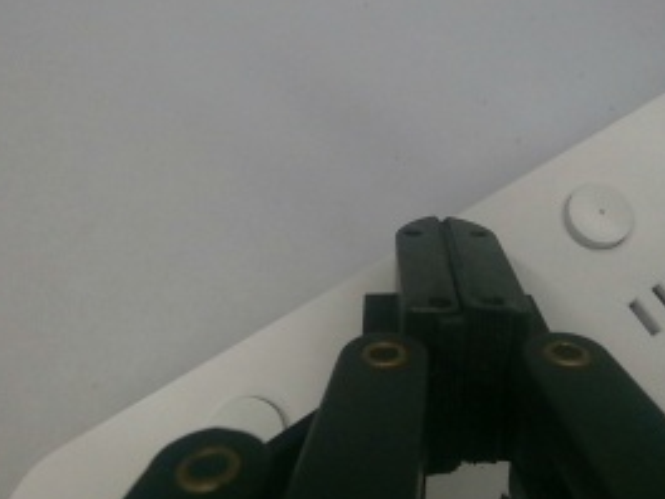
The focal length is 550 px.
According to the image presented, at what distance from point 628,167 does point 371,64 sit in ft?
0.28

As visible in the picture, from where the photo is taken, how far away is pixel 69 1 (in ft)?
0.61

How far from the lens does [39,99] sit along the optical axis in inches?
6.77

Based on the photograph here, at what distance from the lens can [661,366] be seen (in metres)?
0.10

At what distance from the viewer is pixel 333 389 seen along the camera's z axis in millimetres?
65

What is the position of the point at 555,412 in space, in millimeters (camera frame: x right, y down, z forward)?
(25, 18, 59)

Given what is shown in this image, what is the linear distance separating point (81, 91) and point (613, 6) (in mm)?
174

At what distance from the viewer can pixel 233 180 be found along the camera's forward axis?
0.520 ft

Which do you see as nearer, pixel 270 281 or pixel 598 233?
pixel 598 233

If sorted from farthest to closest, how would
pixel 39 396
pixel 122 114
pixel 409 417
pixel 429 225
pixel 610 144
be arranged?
pixel 122 114, pixel 39 396, pixel 610 144, pixel 429 225, pixel 409 417

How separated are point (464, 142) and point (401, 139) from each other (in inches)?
0.73

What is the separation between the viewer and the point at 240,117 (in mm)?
166

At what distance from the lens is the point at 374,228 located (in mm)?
151

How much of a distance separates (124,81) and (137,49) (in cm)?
1.3

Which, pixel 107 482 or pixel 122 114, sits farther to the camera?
pixel 122 114

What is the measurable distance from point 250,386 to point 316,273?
4.6 cm

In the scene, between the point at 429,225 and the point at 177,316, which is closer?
the point at 429,225

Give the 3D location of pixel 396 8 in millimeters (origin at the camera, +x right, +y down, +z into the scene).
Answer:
(21, -80, 177)

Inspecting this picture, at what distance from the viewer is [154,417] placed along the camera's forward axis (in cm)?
10.6

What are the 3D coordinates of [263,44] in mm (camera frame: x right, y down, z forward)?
(-22, -66, 175)

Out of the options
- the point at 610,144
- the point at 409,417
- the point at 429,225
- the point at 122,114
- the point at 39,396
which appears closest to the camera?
the point at 409,417

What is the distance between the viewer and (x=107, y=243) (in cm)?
15.4

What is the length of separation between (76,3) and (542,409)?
0.628ft
